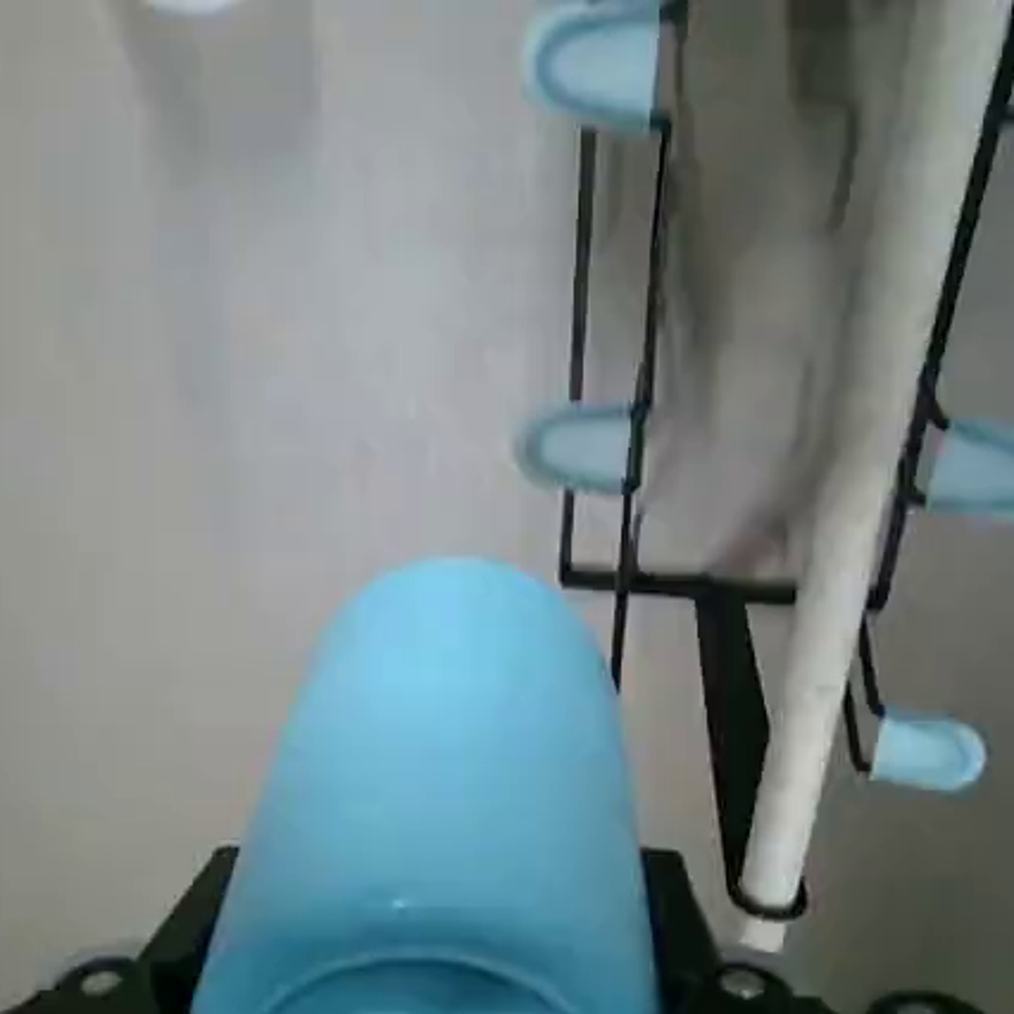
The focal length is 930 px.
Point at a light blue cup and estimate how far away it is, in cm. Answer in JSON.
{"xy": [432, 969], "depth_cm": 9.8}
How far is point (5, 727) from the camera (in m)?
0.463
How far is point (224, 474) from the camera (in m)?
0.385
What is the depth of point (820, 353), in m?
0.335
